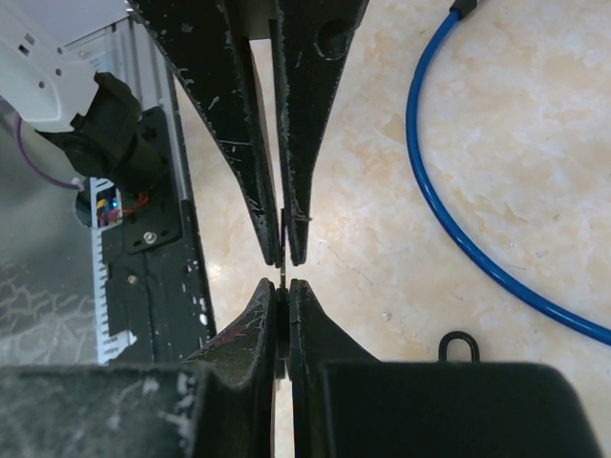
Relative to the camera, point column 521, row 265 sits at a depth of 14 in.
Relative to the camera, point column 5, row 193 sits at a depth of 22 in.
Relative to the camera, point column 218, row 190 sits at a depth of 19 in.
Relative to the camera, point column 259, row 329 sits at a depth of 4 in.
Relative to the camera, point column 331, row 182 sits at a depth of 17 in.
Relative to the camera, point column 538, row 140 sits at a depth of 16 in.
